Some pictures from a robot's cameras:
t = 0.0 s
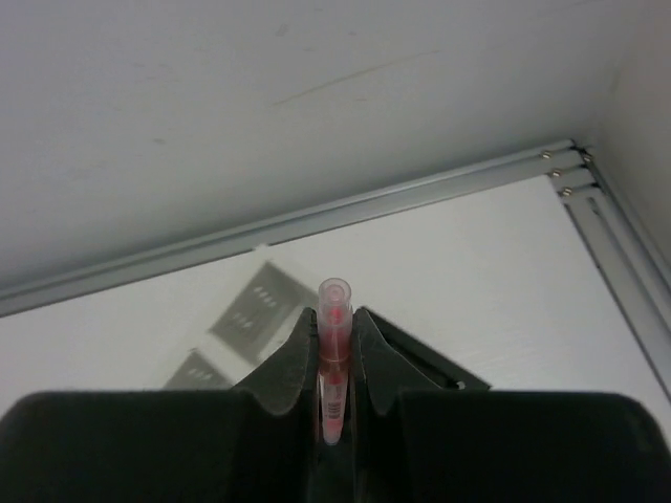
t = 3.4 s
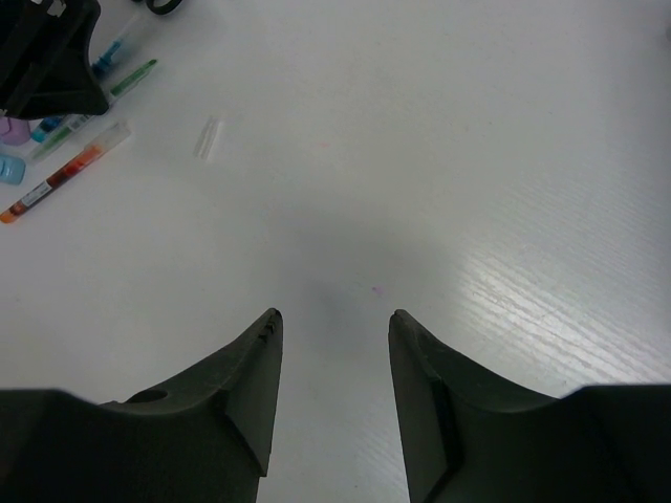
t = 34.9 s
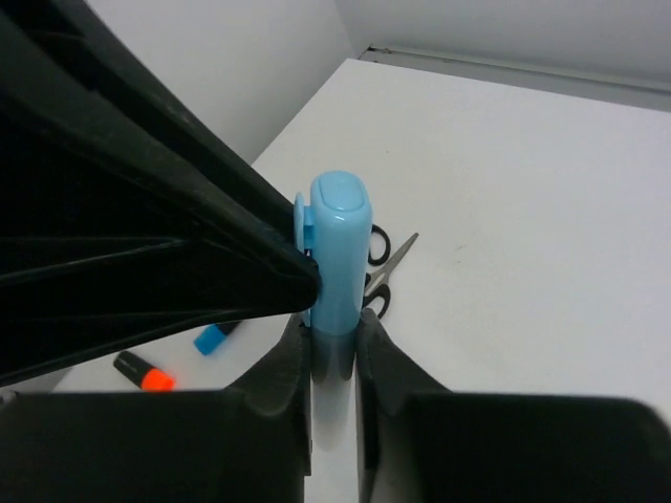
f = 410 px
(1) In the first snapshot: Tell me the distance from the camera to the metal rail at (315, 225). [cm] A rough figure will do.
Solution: 52
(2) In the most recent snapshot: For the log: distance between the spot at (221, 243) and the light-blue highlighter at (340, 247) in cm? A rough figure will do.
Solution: 3
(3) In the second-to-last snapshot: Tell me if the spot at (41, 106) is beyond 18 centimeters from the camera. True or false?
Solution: True.
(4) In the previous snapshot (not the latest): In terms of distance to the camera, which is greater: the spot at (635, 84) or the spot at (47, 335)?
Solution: spot at (47, 335)
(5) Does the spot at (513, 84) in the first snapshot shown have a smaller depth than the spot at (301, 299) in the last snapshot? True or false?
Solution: False.
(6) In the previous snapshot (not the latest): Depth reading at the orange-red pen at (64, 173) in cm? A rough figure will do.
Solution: 34
